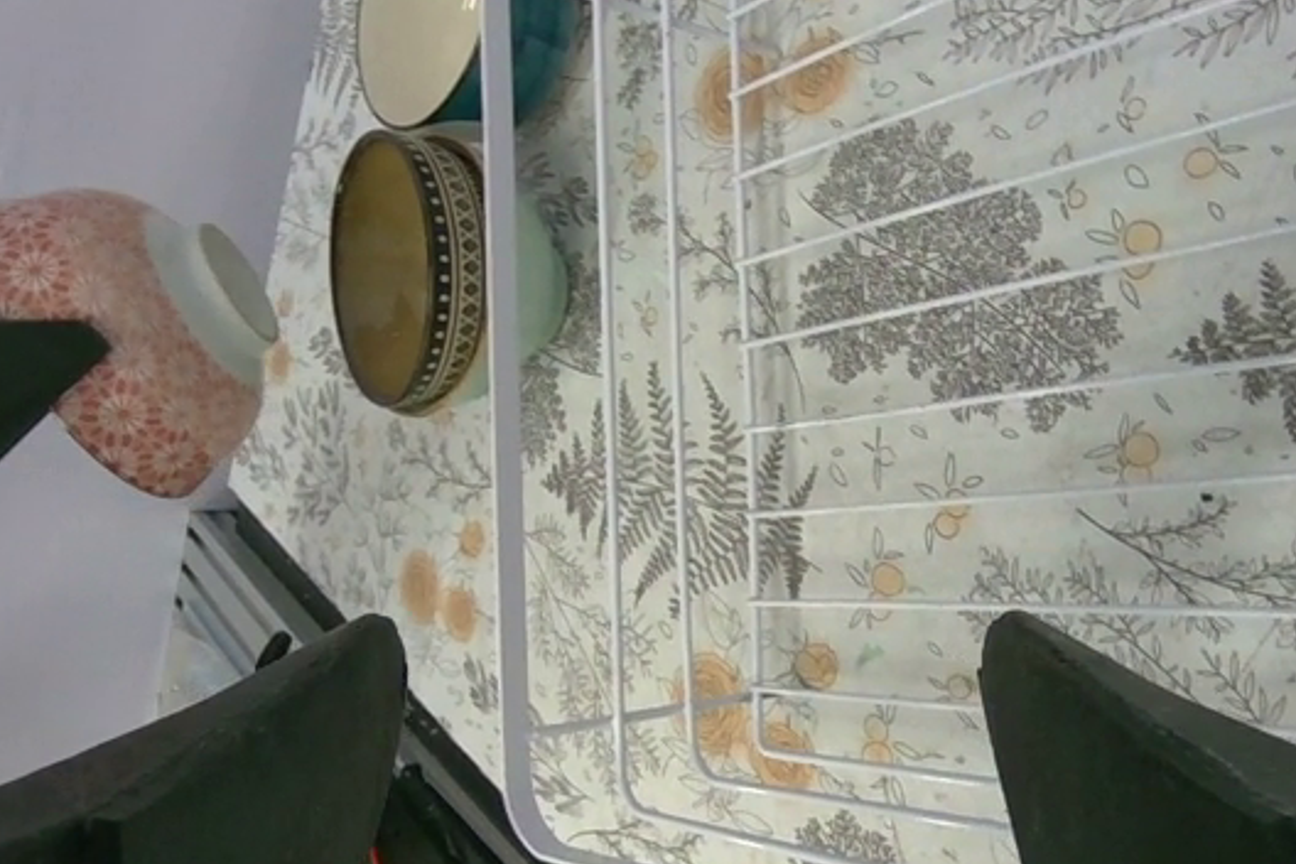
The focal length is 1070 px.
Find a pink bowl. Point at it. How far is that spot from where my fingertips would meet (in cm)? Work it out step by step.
Where the fingertips would meet: at (691, 636), depth ≈ 14.9 cm
Pink bowl: at (163, 406), depth ≈ 34.1 cm
Ahead = object depth - fingertip depth = 34.1 - 14.9 = 19.2 cm
Right of the fingertips ≈ -17.2 cm
Down from the fingertips ≈ -5.0 cm
Distance = sqrt(ahead^2 + right^2 + down^2) = sqrt(19.2^2 + (-17.2)^2 + (-5.0)^2) = 26.3 cm
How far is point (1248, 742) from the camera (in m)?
0.096
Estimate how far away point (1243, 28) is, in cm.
28.1
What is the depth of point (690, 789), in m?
0.424
